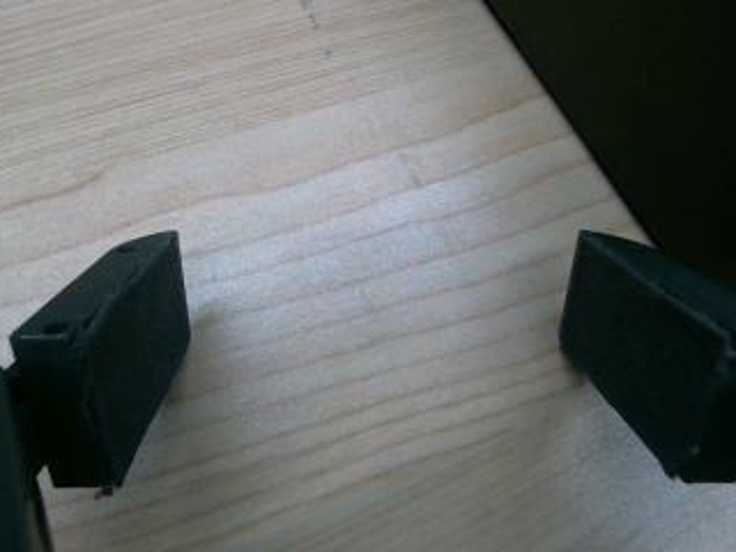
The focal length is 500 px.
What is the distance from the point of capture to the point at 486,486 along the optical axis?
0.09 meters

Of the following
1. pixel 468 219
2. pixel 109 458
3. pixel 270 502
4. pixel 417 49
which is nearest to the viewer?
pixel 109 458

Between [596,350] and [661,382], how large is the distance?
1.3 centimetres

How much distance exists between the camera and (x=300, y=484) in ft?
0.29

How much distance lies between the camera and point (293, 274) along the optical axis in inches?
4.18

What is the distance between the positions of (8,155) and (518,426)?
0.13 m

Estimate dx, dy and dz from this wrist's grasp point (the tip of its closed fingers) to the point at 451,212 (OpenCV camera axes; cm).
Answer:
(1.5, -1.6, 0.3)

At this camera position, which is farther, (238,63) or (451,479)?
(238,63)

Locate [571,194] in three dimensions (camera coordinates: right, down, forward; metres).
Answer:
(0.047, -0.019, 0.119)

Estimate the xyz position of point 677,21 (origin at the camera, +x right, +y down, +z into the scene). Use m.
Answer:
(0.055, -0.045, 0.091)

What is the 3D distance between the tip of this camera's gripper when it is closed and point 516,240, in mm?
30

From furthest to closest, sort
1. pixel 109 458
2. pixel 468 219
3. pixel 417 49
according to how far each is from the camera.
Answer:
pixel 417 49
pixel 468 219
pixel 109 458

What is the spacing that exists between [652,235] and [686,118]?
2.7 cm

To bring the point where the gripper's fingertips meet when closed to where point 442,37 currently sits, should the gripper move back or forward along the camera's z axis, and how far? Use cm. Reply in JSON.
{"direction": "forward", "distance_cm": 2.6}

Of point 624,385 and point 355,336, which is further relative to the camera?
point 355,336

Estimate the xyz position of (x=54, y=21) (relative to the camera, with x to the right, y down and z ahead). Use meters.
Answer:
(-0.088, -0.071, 0.134)

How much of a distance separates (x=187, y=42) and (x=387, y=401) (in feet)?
0.36

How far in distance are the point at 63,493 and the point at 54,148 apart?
0.261 ft

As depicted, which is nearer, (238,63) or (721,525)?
(721,525)

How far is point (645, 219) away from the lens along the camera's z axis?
0.11 m

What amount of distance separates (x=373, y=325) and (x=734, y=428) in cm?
6.0

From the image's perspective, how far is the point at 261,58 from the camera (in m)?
0.13

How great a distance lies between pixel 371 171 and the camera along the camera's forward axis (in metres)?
0.12

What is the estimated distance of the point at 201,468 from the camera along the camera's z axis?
9.0 cm

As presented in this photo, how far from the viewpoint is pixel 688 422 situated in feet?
0.22

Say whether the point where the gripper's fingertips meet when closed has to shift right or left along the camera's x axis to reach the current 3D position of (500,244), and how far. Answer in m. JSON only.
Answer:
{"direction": "right", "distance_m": 0.025}

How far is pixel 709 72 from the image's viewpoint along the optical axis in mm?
89
